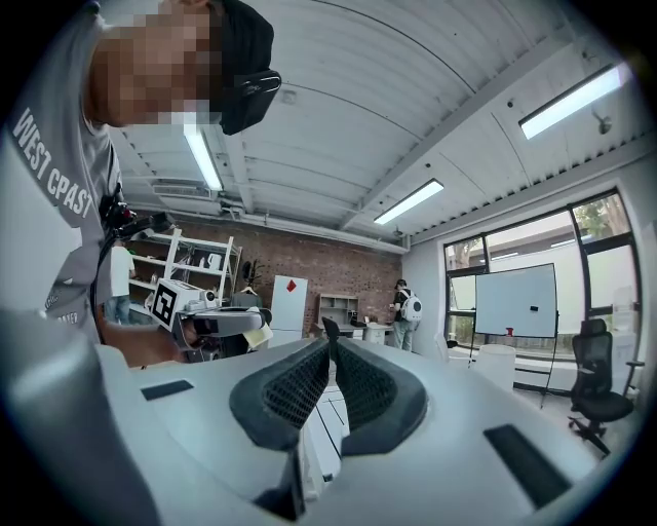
Comparing how far the surface at (x=300, y=293) and the surface at (x=294, y=150) are from the camera, the farther is the surface at (x=300, y=293).
Comparing how far the brick wall at pixel (x=309, y=270) and the surface at (x=327, y=197) are from the camera, the farther is the brick wall at pixel (x=309, y=270).
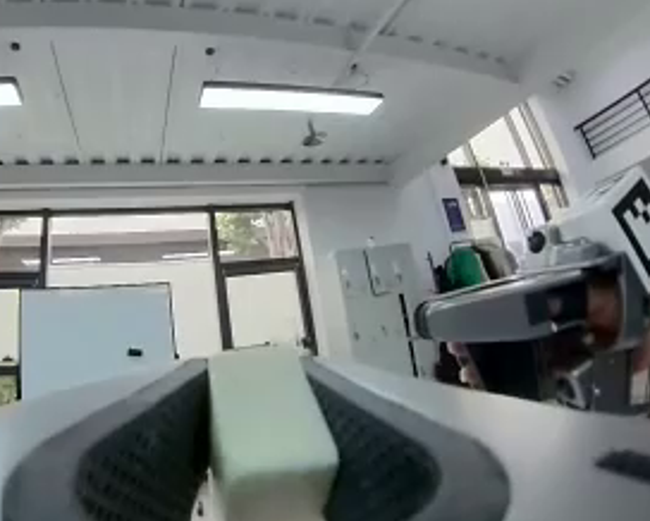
Comparing how far the surface at (x=292, y=34) and the whiteboard at pixel (x=99, y=340) are from the camera, the farther is the whiteboard at pixel (x=99, y=340).
Comparing how far the surface at (x=471, y=46) and the surface at (x=319, y=209) are from the camera, the farther is the surface at (x=319, y=209).
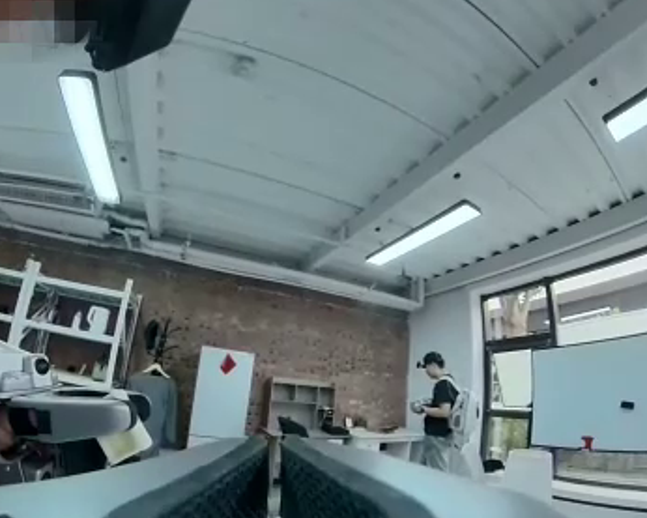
Comparing how far the surface at (x=180, y=187) and the surface at (x=186, y=253) are from the camera, the farther is the surface at (x=186, y=253).
Comparing how far the surface at (x=363, y=431) and the surface at (x=144, y=277) are from the camera, the farther is the surface at (x=363, y=431).
